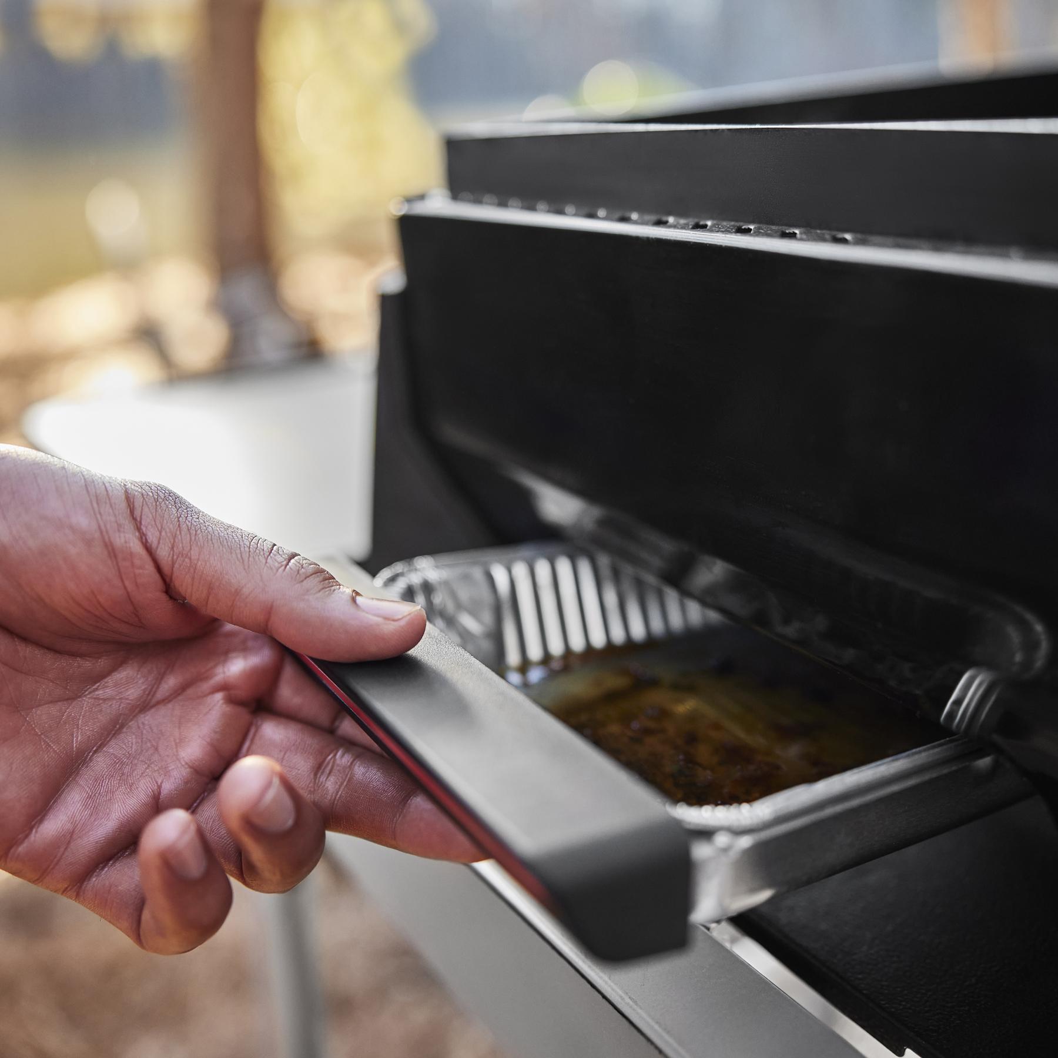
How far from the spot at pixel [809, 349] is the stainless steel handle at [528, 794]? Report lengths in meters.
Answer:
~0.154 meters
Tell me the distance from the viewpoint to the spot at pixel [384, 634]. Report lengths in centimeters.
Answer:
~50.5 centimeters
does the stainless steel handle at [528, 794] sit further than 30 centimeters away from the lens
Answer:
yep
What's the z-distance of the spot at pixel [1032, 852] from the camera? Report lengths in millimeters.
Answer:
~537 millimeters
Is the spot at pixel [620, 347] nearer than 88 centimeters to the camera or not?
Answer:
yep
